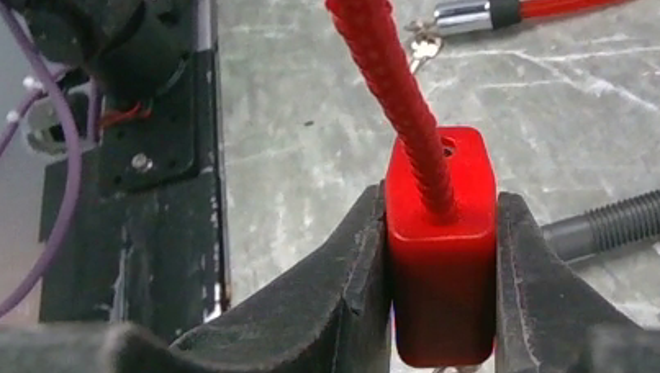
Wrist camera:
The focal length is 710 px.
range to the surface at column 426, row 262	11.5 cm
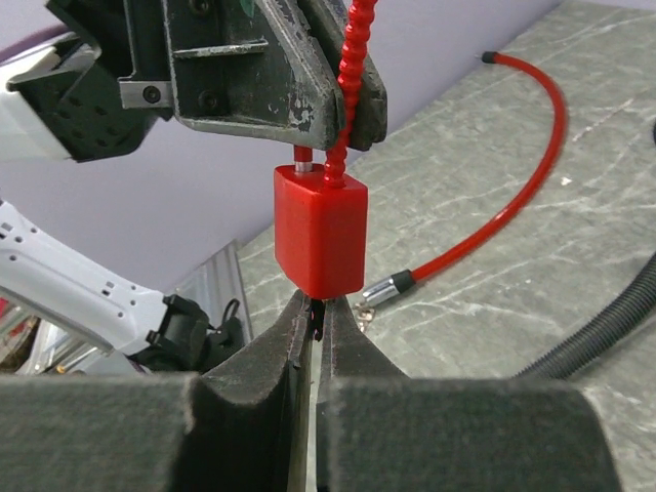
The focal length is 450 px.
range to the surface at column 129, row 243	77.3 cm
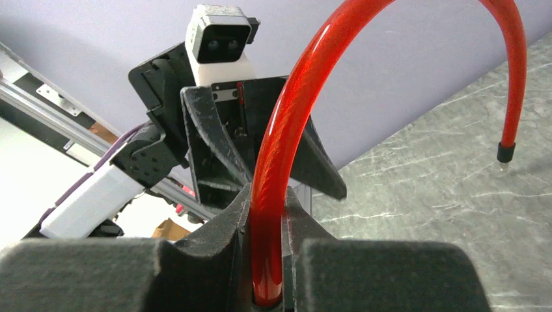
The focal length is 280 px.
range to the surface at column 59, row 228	38.7 cm
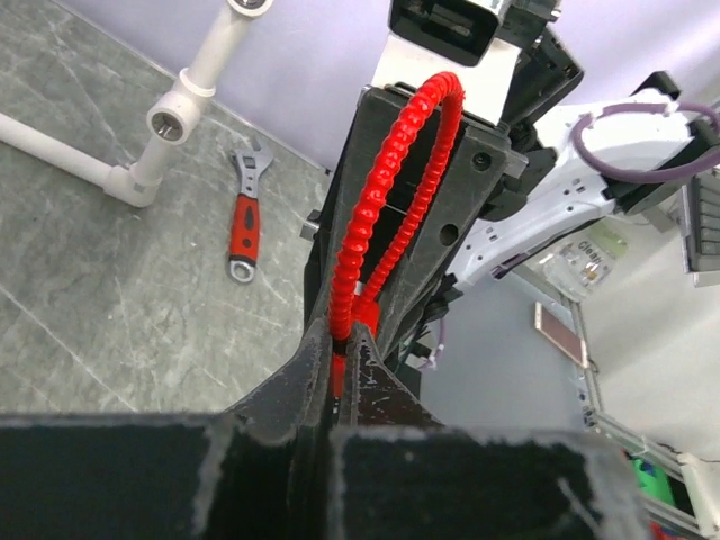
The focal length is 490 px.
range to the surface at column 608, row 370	156.6 cm
